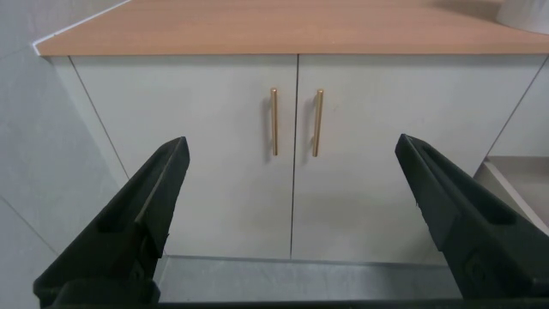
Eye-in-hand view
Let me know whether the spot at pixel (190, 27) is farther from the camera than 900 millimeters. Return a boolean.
False
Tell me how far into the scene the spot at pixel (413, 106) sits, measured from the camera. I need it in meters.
0.511
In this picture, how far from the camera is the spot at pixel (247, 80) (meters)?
0.494
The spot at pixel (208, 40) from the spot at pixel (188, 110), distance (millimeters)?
140
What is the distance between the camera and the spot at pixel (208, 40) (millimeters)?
461
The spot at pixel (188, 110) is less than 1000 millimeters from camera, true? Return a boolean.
True
